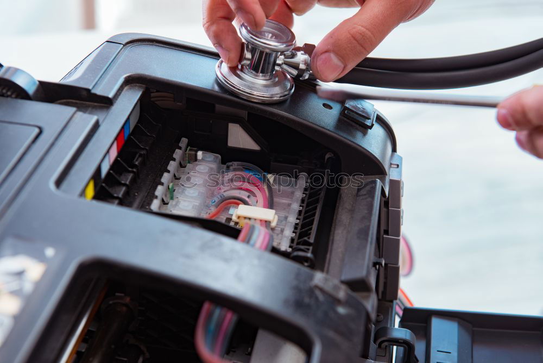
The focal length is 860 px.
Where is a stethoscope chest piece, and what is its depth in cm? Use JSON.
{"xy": [260, 64], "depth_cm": 52.8}
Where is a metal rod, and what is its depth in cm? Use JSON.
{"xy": [406, 97], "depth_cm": 46.5}
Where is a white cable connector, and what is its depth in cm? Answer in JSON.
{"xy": [255, 214], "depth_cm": 49.3}
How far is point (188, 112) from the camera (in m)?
0.542
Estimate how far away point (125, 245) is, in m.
0.408
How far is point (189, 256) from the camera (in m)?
0.409
